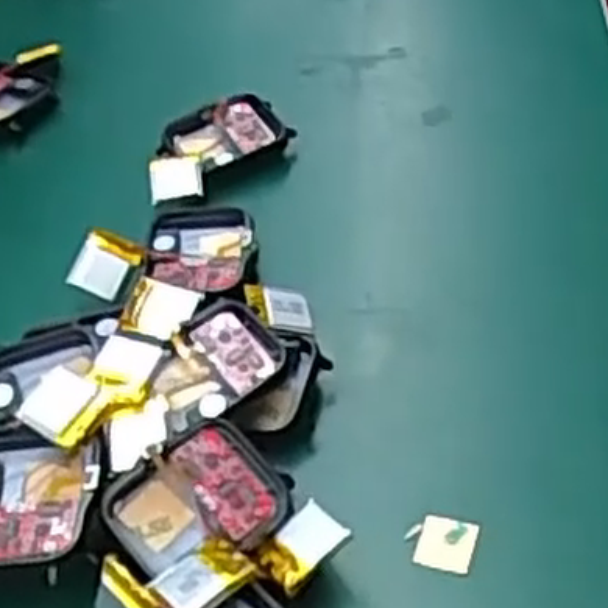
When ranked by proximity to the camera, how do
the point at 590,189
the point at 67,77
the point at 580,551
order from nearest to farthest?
the point at 580,551
the point at 590,189
the point at 67,77

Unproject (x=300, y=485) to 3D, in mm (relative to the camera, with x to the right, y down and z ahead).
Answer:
(-1, 52, 344)

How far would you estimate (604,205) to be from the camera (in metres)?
0.41

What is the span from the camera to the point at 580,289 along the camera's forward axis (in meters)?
0.39

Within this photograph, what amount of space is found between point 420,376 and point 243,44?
20.2cm

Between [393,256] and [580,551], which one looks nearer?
[580,551]

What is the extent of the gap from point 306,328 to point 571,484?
98 millimetres

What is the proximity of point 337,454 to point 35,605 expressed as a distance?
92 mm

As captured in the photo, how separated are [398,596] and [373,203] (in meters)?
0.16

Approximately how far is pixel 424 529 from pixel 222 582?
64 mm

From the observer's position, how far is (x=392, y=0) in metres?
0.52

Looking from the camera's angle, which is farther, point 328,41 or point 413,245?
point 328,41

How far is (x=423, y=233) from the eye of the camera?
0.41m

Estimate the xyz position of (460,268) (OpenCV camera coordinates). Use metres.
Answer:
(0.055, -0.012, 0.403)

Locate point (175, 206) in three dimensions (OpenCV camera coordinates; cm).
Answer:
(-4.6, -3.6, 42.3)

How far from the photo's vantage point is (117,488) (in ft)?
1.05

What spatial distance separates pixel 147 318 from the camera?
0.37m

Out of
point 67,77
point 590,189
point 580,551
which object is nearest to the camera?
point 580,551

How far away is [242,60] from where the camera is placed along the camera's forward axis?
0.50 m

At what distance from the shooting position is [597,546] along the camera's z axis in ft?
1.06

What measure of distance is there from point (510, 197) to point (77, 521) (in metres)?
0.20

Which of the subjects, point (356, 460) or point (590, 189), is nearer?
point (356, 460)

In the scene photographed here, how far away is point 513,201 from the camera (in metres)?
0.42
